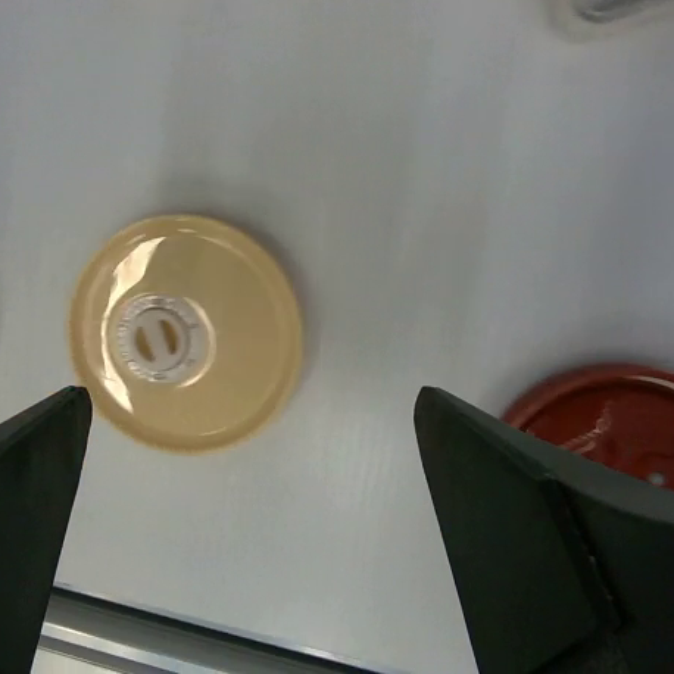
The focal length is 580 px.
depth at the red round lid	24.5 cm
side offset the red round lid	17.0 cm to the right
